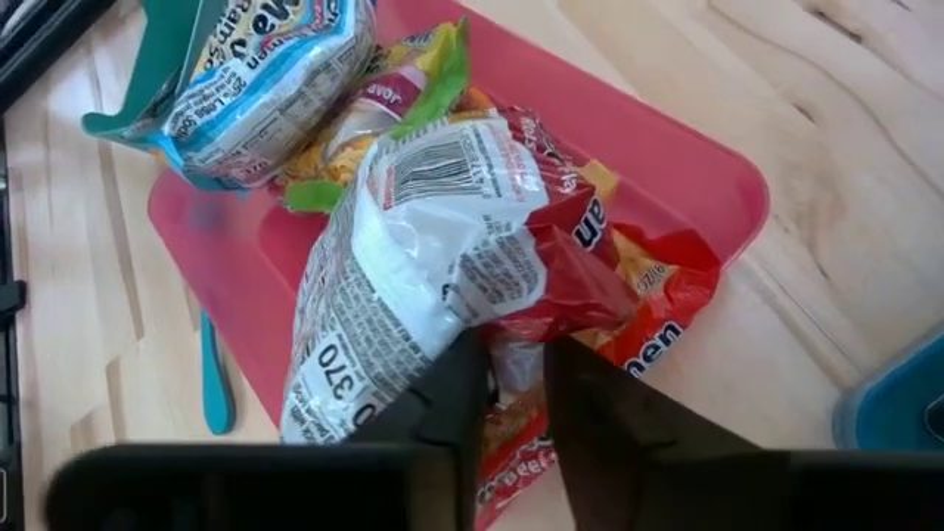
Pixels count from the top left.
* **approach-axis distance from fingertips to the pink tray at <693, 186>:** 2.4 in
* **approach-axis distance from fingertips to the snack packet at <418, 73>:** 4.6 in
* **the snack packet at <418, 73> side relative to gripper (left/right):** left
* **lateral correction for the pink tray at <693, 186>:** right
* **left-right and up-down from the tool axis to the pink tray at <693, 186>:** 2.4 in to the right / 1.0 in up
